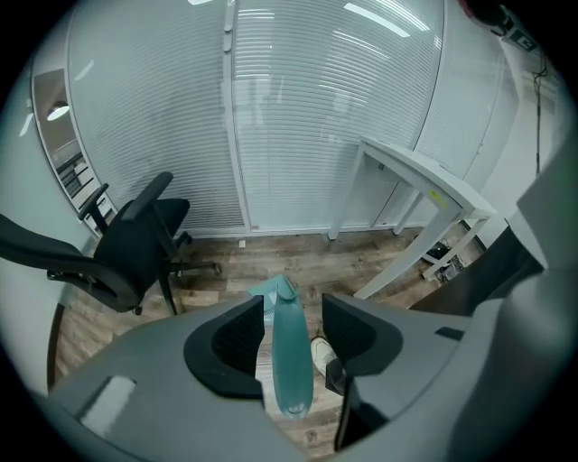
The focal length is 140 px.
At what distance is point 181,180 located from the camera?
64.2 cm

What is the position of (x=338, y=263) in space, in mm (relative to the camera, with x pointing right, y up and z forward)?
(337, -242, 948)

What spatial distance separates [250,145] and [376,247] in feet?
3.890

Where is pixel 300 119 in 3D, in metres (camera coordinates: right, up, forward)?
(0.039, 0.515, 0.532)

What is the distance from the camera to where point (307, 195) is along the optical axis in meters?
0.854

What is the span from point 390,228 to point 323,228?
2.490 feet

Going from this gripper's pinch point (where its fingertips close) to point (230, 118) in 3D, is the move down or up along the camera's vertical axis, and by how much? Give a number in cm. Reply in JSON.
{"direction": "up", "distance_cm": 54.0}

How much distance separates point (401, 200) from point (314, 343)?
1.244 meters

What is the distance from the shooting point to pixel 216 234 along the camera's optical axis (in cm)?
98.6

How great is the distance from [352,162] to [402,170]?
0.384 meters

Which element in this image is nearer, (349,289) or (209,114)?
(209,114)

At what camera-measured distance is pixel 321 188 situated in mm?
829

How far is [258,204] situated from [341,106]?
713mm

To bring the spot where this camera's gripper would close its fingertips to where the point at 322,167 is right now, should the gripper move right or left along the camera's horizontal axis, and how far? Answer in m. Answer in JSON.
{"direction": "right", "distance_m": 0.168}

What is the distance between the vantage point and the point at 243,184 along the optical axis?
0.734 m

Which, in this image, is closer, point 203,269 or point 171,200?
point 171,200

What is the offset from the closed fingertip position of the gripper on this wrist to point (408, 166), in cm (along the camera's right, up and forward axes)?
(38.8, 26.9, 24.4)

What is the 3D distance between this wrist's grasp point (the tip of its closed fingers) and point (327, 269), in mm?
863

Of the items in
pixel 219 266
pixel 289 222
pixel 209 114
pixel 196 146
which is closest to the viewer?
pixel 209 114

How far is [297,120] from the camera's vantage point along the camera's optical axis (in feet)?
1.754

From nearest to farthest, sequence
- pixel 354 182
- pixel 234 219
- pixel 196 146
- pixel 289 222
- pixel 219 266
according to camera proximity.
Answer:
pixel 196 146 → pixel 354 182 → pixel 219 266 → pixel 234 219 → pixel 289 222

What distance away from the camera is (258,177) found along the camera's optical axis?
0.724 metres

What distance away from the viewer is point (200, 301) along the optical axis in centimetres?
68.2

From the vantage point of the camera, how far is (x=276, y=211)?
92.1cm

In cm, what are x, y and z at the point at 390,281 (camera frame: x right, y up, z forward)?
(44.0, -22.9, 51.0)

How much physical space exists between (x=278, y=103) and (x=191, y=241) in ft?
3.627

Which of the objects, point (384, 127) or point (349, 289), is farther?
point (349, 289)
